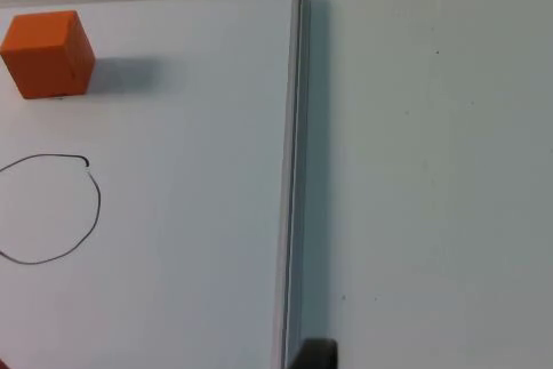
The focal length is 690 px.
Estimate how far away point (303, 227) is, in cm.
48.3
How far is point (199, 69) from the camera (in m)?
0.596
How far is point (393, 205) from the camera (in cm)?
49.4
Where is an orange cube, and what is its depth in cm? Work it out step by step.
Pixel: (47, 54)
Opposite edges: (43, 13), (50, 96)
Apparent size = sqrt((50 - 43)^2 + (96 - 13)^2) = 83 px
Physical size: about 6.6 cm
Depth = focal length * physical size / apparent size = 690 * 6.6 / 83 = 54.9 cm
